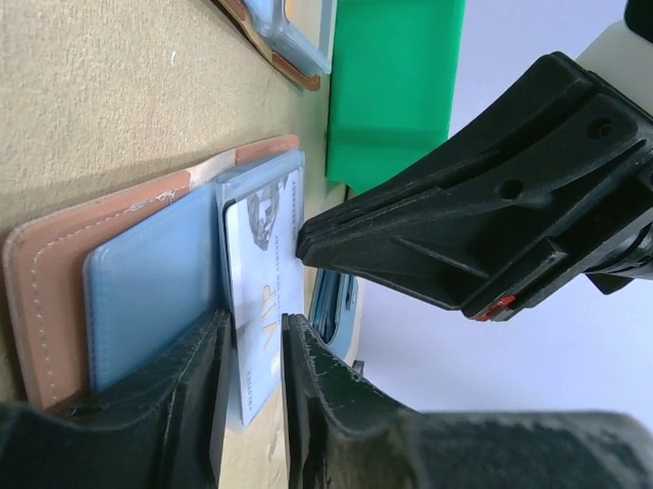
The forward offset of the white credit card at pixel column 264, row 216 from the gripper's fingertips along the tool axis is 3.2 cm.
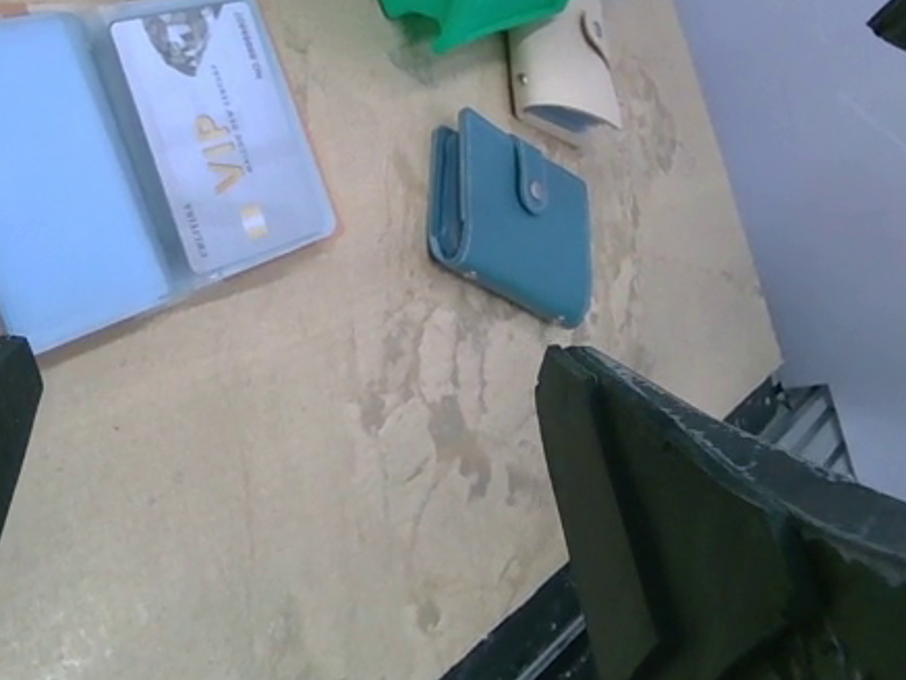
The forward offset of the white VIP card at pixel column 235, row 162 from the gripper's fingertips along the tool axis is 13.5 cm.
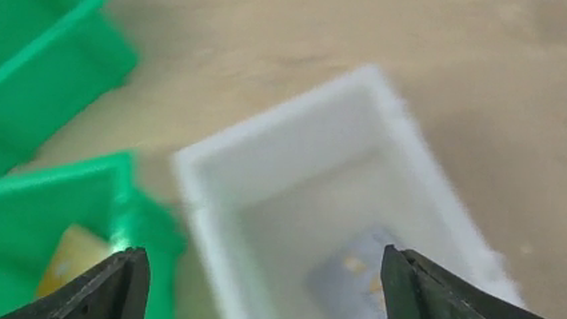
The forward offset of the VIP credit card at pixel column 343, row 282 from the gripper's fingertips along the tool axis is 8.4 cm.
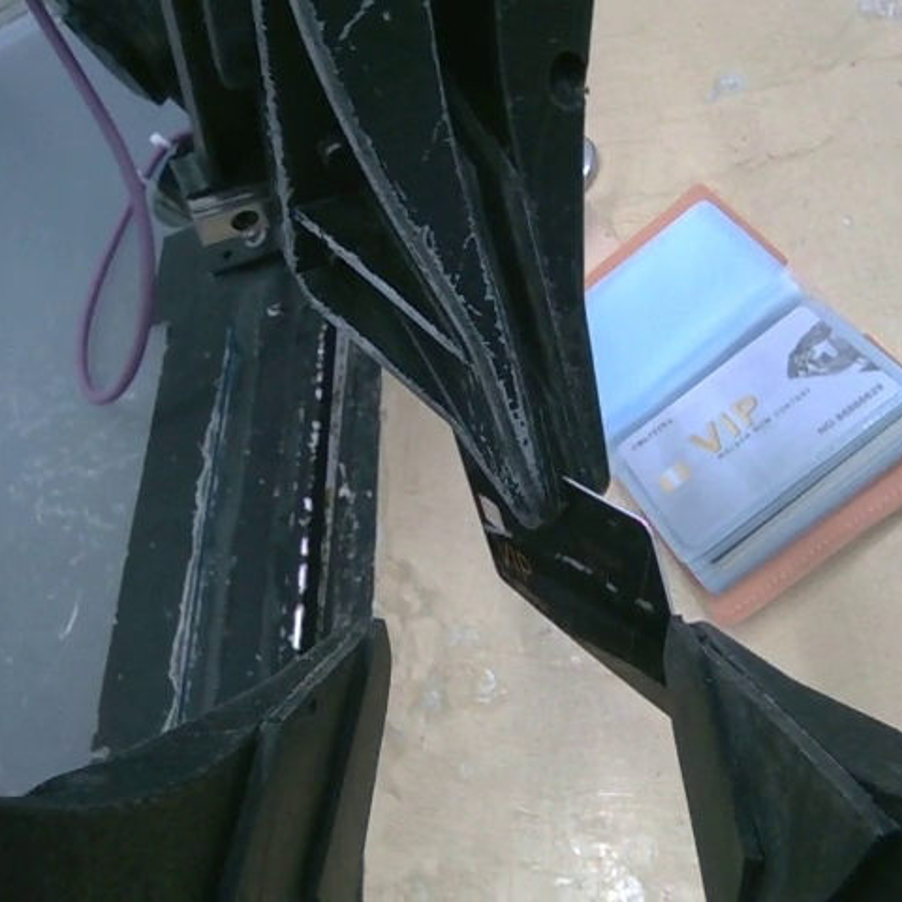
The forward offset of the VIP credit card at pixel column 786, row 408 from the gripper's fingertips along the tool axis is 12.1 cm.
